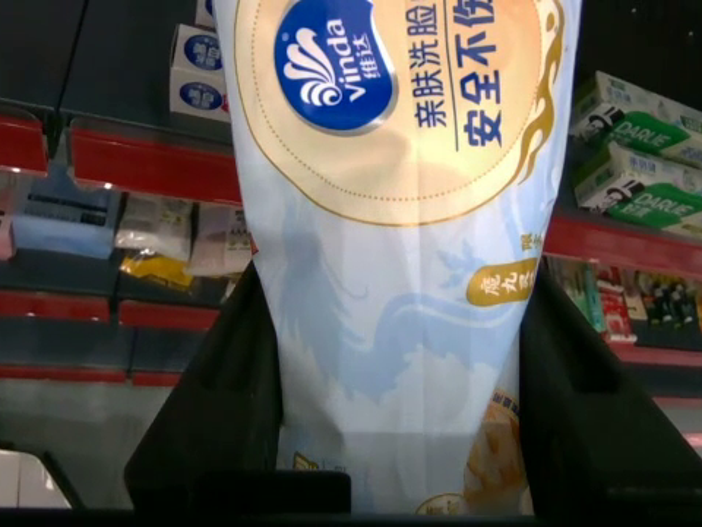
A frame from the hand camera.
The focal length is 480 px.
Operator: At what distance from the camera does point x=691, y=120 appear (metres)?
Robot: It's 0.472 metres away.
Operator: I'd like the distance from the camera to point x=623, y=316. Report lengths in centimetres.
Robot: It's 95.7 centimetres away.
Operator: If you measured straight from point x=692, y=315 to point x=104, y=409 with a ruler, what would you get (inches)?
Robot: Estimated: 50.8 inches.
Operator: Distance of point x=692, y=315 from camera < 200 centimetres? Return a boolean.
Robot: true
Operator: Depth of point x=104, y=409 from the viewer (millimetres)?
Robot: Estimated at 1039 millimetres.
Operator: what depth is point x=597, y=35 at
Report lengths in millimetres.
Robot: I'd estimate 544 millimetres.
